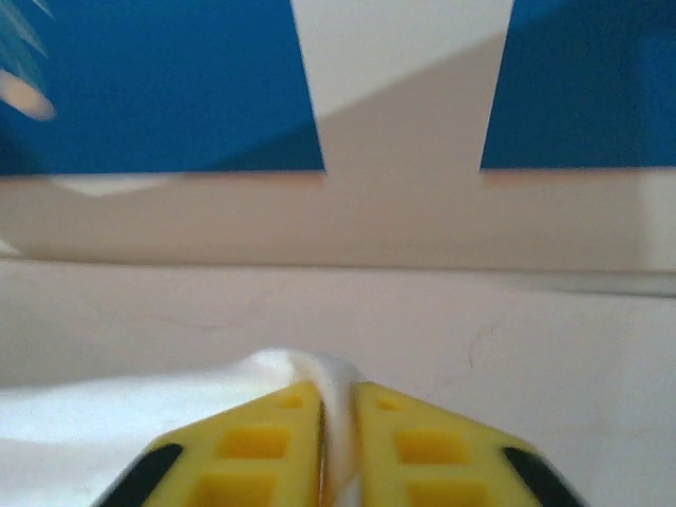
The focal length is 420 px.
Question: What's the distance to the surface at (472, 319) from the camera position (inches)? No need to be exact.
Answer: The z-distance from the camera to the surface at (472, 319) is 15 in.

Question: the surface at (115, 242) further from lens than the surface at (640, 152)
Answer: yes

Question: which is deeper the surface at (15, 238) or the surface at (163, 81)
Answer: Looking at the surface at (15, 238) and the surface at (163, 81), the one further back is the surface at (15, 238).

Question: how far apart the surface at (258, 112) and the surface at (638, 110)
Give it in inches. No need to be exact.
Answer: The distance from the surface at (258, 112) to the surface at (638, 110) is 10 in.

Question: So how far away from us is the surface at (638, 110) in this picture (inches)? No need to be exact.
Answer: The distance from the camera to the surface at (638, 110) is 10 in.

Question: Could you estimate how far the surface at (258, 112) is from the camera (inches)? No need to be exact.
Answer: Along the camera's viewing axis, the surface at (258, 112) is 12 in out.

